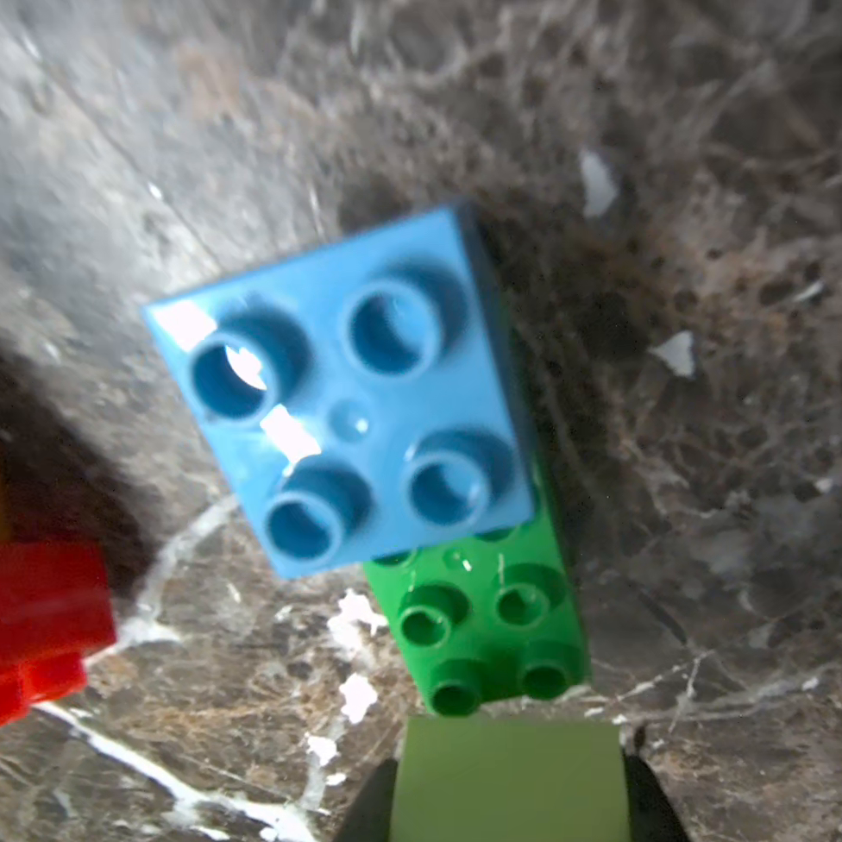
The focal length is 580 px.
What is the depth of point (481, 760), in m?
0.084
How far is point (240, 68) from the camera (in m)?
0.079
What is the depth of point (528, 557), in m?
0.090
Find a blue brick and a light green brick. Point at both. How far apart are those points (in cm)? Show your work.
Blue brick: at (352, 392), depth ~ 5.8 cm
Light green brick: at (509, 790), depth ~ 8.1 cm
Gap across the image ~ 5.2 cm
Depth gap = 8.1 - 5.8 = 2.3 cm
Straight-line distance = sqrt(gap across the image**2 + depth gap**2) = sqrt(5.2**2 + 2.3**2) = 5.7 cm
